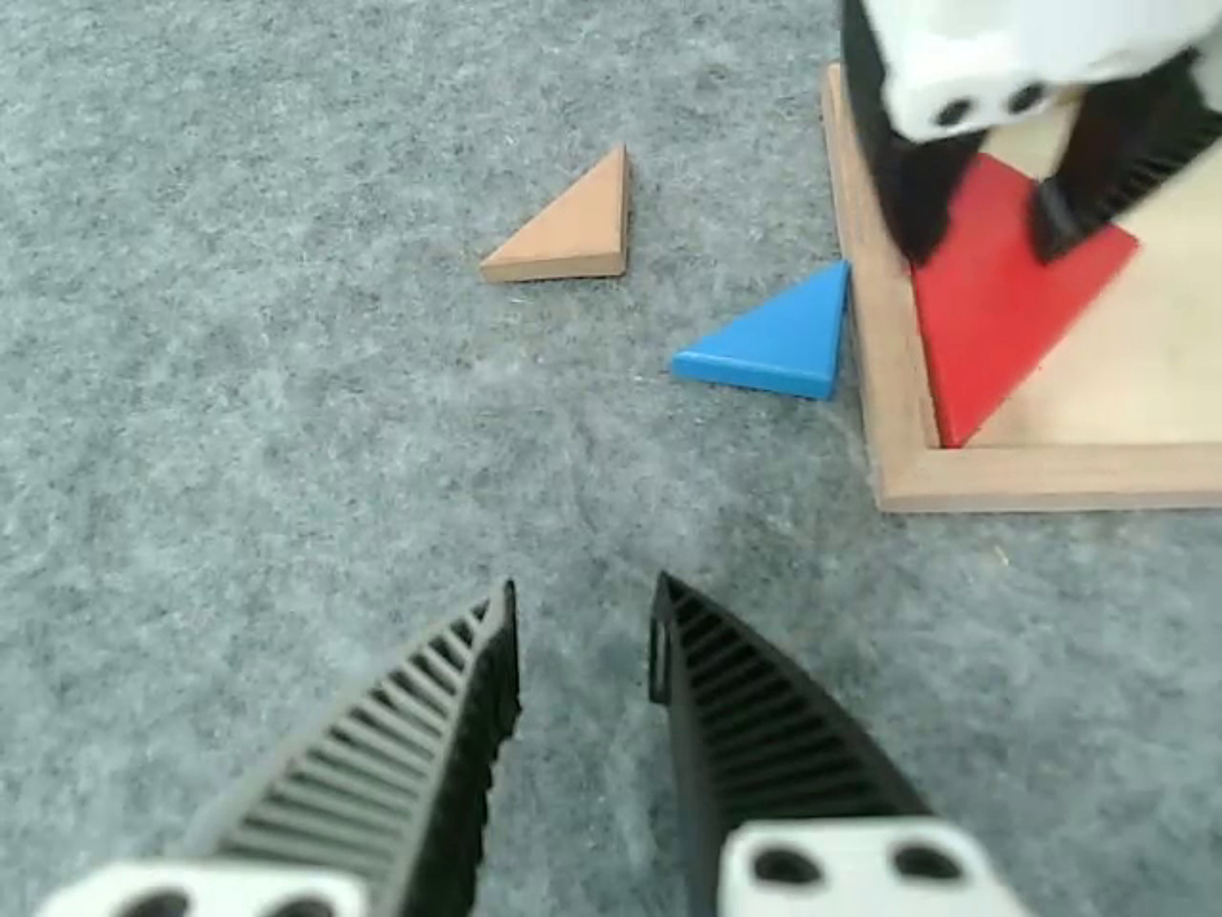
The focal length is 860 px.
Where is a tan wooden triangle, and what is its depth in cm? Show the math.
Pixel: (575, 237)
Edges: (548, 206), (611, 278)
Apparent span = sqrt((611 - 548)**2 + (278 - 206)**2) = 96 px
Physical span ~ 2.4 cm
Depth = focal length * physical span / apparent span = 860 * 2.4 / 96 = 21.5 cm
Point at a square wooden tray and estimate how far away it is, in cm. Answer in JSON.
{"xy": [1070, 480], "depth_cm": 16.9}
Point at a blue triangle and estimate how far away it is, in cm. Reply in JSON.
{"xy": [774, 344], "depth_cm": 18.7}
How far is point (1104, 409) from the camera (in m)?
0.18
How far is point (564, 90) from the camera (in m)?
0.24
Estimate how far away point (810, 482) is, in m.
0.18
